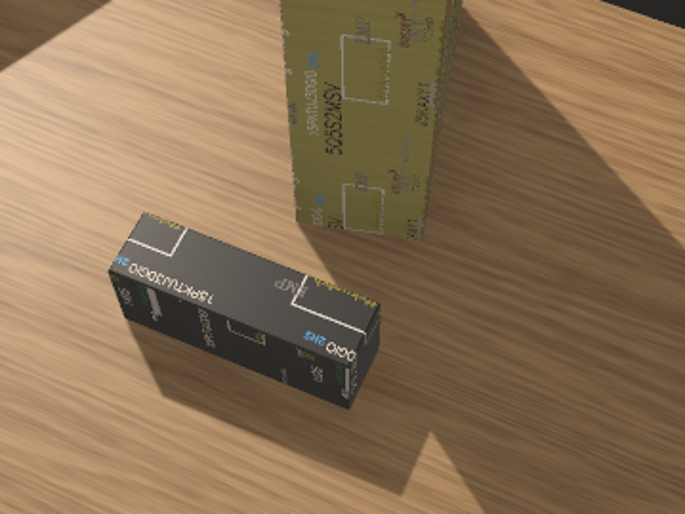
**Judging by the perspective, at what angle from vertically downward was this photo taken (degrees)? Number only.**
30

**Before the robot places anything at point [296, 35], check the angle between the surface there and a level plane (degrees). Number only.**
90

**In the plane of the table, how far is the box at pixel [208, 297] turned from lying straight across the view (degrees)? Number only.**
24

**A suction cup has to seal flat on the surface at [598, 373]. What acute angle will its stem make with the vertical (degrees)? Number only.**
0

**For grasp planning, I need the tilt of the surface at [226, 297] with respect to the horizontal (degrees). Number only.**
0

